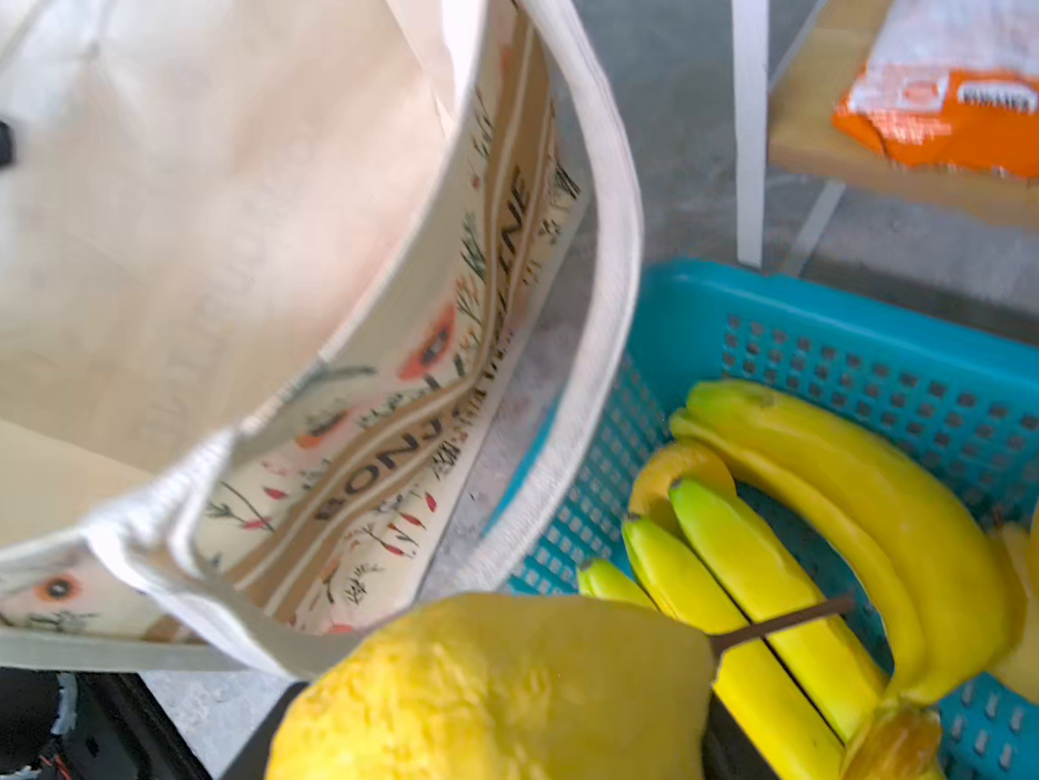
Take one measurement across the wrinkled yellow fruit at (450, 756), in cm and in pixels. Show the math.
True size: about 4.8 cm
Edges: (270, 756), (700, 756)
Size in pixels = 700 - 270 = 430 px
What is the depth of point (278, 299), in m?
0.34
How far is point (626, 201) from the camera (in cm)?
21.2
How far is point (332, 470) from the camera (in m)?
0.20
